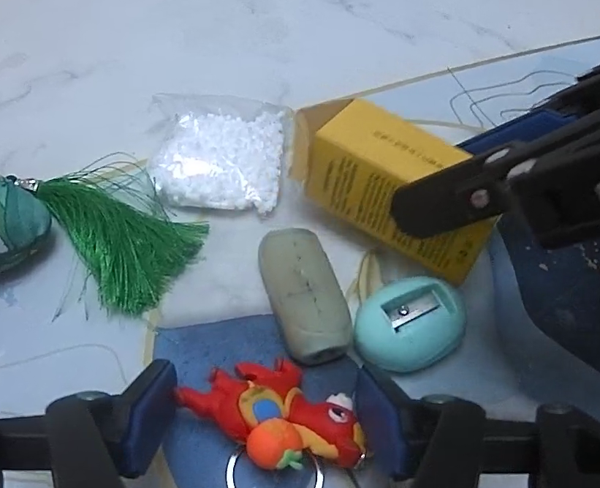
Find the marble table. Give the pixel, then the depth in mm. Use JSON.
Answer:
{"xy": [209, 25], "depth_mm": 316}

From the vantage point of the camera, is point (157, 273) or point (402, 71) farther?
point (402, 71)

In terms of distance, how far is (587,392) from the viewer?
179 mm

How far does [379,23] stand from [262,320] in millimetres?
231

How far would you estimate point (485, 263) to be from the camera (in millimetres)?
214

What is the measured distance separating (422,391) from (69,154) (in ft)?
0.608

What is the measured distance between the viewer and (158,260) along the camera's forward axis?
198 mm

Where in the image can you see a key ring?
(275, 486)

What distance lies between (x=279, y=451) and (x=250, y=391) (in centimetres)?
2.0

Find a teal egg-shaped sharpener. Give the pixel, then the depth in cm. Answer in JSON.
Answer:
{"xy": [410, 325], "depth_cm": 17.1}

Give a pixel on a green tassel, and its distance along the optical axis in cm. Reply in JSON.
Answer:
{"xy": [128, 252], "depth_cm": 19.6}

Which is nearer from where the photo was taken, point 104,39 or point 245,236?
point 245,236

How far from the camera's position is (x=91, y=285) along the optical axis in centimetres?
19.4

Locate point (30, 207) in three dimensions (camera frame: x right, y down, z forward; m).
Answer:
(-0.102, -0.014, 0.189)

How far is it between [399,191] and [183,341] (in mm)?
88

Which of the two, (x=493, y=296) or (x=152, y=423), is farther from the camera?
(x=493, y=296)

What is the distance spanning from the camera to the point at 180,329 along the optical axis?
0.608ft

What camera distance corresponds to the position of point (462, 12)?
356 millimetres

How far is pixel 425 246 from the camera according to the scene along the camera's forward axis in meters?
0.189

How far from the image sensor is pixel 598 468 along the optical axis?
0.261 feet

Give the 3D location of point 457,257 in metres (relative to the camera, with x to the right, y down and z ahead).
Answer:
(0.056, 0.005, 0.188)

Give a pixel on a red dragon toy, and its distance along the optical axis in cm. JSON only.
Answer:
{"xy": [319, 417], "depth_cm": 14.5}
